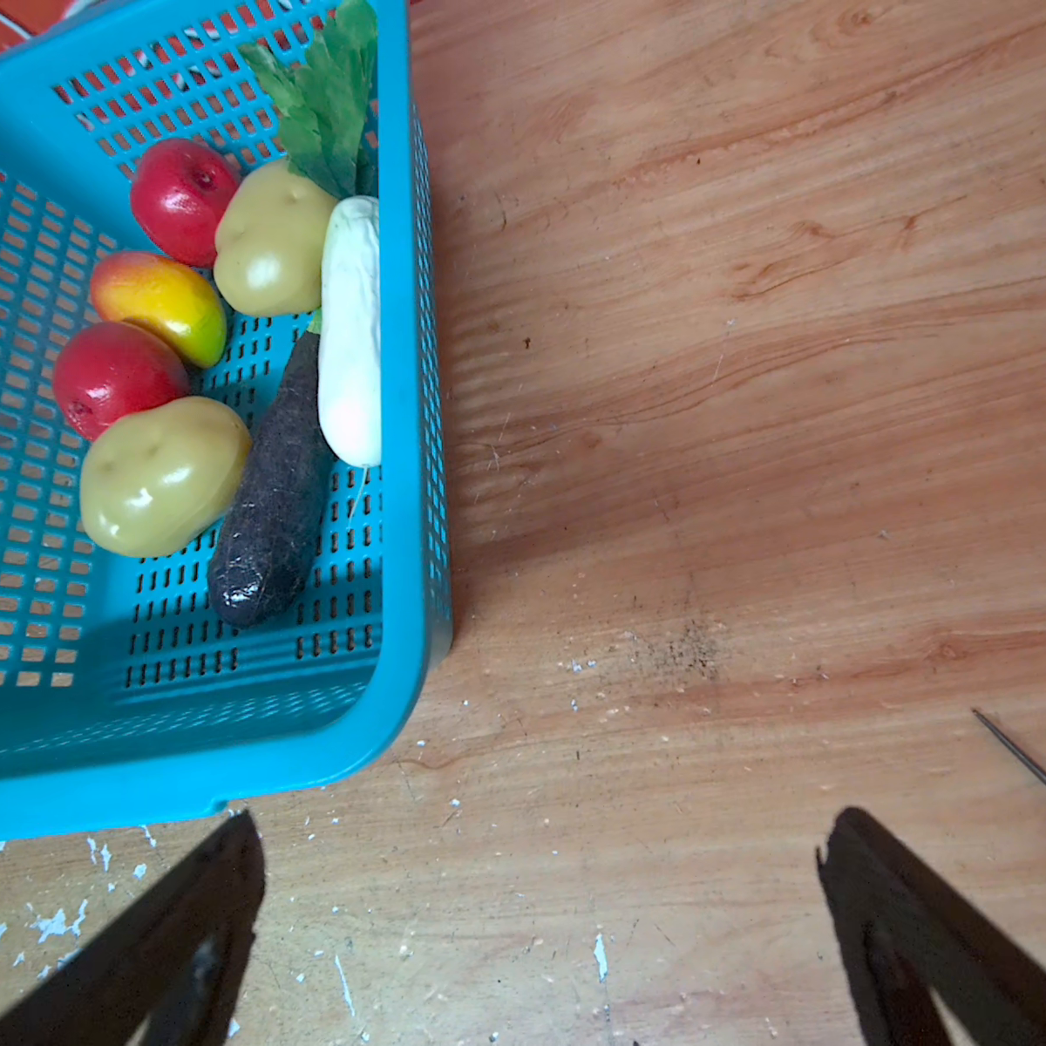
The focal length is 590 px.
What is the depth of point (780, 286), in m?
0.27
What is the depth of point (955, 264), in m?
0.26
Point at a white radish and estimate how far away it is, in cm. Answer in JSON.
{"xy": [349, 350], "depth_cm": 26.3}
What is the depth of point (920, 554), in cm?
22.6
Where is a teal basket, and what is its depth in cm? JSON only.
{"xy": [12, 684], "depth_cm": 27.1}
